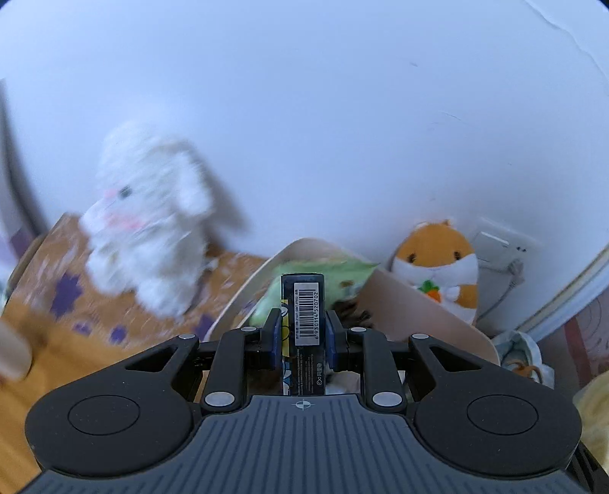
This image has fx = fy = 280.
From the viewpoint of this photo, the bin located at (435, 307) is 298 millimeters away.
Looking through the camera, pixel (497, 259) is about 395 millimeters away.
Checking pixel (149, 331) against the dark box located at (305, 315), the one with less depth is the dark box located at (305, 315).
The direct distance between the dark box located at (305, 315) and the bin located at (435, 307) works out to 230 millimeters.
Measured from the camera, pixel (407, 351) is 92 millimeters away.
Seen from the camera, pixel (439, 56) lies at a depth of 203 millimeters.
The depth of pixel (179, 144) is 256 millimeters.
